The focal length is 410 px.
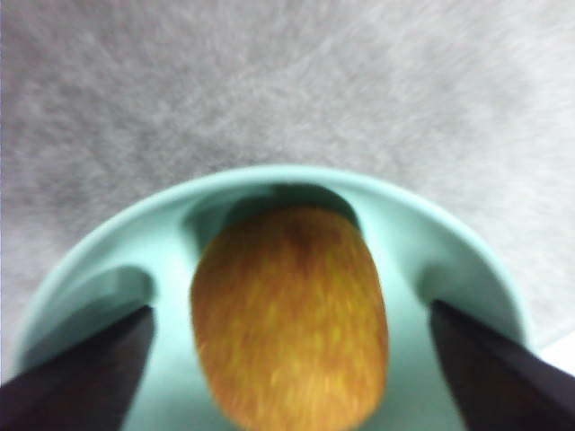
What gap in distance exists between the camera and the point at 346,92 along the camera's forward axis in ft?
0.403

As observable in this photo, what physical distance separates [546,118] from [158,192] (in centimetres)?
12.5

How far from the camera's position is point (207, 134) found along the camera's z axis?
125mm

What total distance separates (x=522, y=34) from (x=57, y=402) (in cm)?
15.0

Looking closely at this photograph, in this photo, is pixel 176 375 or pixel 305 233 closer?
pixel 305 233

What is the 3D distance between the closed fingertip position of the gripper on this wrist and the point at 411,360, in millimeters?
42

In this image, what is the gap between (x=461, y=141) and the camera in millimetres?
131

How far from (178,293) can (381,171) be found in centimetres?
7.6

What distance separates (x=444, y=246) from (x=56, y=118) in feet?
0.398

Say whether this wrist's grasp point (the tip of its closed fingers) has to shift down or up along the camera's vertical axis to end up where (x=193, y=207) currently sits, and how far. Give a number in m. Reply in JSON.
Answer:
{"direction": "up", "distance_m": 0.032}

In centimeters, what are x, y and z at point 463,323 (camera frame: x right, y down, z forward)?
(4.3, 2.7, 10.4)

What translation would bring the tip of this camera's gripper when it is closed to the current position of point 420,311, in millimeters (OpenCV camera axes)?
(40, 2, 11)

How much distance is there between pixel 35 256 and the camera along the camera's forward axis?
13.7cm

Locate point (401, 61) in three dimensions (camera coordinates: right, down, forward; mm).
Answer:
(31, -46, 121)

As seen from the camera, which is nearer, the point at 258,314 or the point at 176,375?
the point at 258,314

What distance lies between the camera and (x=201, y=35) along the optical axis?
0.378 ft

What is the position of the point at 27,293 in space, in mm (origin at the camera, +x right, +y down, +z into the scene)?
(-92, 27, 141)

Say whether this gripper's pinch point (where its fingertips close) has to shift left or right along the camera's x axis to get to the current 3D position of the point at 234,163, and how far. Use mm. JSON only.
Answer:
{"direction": "left", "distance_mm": 20}

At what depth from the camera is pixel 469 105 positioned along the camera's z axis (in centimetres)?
12.7

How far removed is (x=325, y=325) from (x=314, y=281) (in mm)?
10

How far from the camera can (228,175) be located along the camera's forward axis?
12.7cm

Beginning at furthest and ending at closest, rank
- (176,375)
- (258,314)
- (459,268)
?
(176,375) → (459,268) → (258,314)

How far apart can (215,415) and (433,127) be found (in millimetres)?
120

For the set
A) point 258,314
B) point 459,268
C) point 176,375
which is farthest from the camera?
point 176,375

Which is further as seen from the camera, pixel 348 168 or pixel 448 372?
pixel 348 168

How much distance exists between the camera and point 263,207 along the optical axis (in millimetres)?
116

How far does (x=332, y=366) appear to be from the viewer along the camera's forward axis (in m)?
0.088
